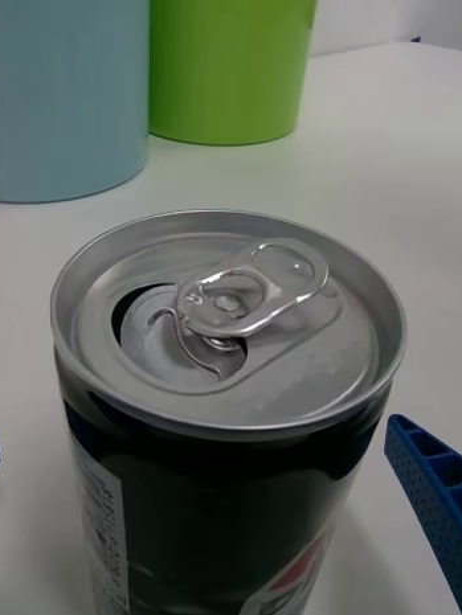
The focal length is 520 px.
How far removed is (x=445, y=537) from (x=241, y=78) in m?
0.342

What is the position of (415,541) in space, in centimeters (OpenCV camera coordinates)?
(5.4, 6.9, 15.9)

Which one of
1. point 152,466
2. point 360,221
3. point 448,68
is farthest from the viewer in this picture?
point 448,68

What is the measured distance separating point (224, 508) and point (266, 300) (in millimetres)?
31

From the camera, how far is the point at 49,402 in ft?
0.628

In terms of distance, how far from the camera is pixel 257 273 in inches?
3.34

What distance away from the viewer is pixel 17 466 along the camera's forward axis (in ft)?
0.553

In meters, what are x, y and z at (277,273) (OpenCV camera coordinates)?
(0.008, -0.006, 0.086)

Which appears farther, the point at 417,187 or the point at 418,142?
the point at 418,142

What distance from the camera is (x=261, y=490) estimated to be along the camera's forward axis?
0.067 metres

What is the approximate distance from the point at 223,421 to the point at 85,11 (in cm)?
27.2

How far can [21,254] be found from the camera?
269 millimetres

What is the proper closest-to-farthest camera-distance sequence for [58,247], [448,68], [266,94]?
[58,247], [266,94], [448,68]

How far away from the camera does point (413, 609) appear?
0.473ft

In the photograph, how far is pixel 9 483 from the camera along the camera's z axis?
16.4 centimetres

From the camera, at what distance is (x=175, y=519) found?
2.78 inches

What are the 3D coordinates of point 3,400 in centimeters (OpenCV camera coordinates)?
(-8.5, 3.5, 19.0)

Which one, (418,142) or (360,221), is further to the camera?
(418,142)

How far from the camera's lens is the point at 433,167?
40.2cm

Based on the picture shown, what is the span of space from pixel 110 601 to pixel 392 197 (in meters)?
0.314

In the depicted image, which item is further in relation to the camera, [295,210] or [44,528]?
[295,210]

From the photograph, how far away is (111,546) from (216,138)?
1.181 ft
